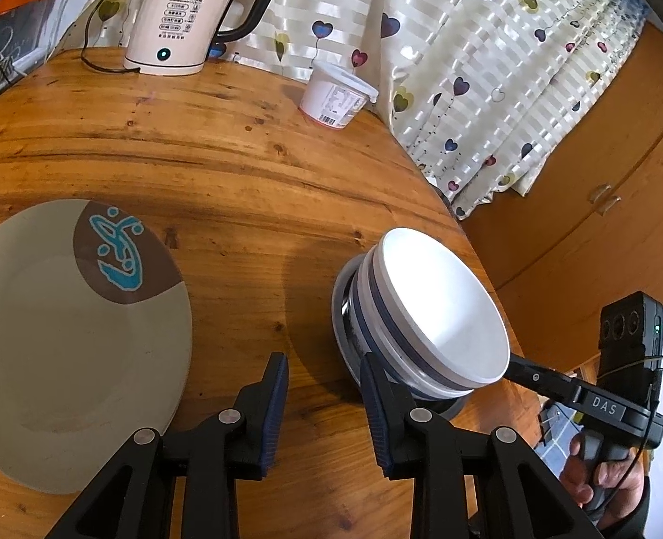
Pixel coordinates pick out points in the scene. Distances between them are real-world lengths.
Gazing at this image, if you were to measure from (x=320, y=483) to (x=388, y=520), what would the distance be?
0.195 feet

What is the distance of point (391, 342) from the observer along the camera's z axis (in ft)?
0.427

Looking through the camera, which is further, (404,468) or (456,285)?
(456,285)

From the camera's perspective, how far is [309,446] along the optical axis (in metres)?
0.143

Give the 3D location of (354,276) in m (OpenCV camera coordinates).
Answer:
(0.013, 0.004, 0.169)

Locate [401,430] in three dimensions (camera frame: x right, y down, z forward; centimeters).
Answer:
(2.0, 4.5, 7.1)

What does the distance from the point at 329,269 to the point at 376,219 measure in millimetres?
116

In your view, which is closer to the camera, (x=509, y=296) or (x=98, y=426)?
(x=98, y=426)

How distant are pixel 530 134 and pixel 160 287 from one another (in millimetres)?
1068

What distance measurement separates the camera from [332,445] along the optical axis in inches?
5.89

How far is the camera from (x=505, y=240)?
938 mm

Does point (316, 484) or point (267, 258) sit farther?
point (267, 258)

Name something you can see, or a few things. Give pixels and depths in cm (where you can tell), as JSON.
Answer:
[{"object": "cream kettle", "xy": [178, 25]}, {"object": "lidded white tub", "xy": [335, 95], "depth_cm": 37.9}]

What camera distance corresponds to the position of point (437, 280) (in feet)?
0.571

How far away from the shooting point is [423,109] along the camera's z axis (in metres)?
0.669

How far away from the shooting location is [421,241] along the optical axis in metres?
0.183

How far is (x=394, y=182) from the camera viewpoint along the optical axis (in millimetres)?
423

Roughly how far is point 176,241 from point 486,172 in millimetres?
1018
